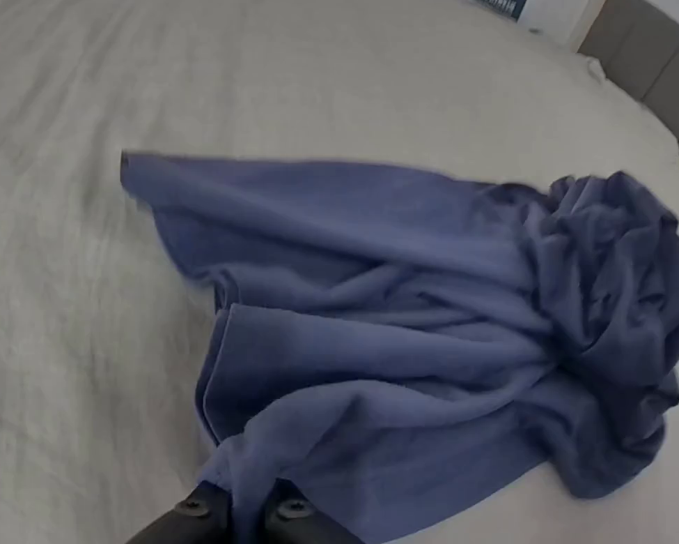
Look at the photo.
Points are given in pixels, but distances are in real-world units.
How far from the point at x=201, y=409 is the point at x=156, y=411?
Around 1.8 cm
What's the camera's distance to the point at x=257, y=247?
Around 18.3 cm
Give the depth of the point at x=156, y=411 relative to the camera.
Around 13.3 cm
